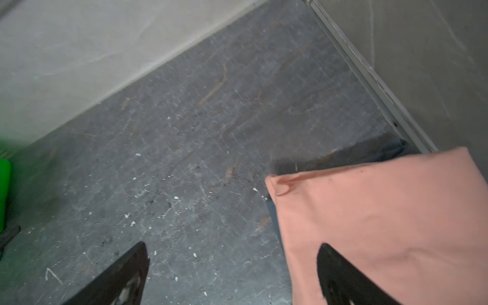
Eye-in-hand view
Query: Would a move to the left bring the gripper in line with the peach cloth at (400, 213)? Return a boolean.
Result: false
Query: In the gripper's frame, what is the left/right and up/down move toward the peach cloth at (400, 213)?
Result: Shift 0.192 m to the right and 0.057 m down.
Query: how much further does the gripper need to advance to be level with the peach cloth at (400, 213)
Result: Something like 0.081 m.
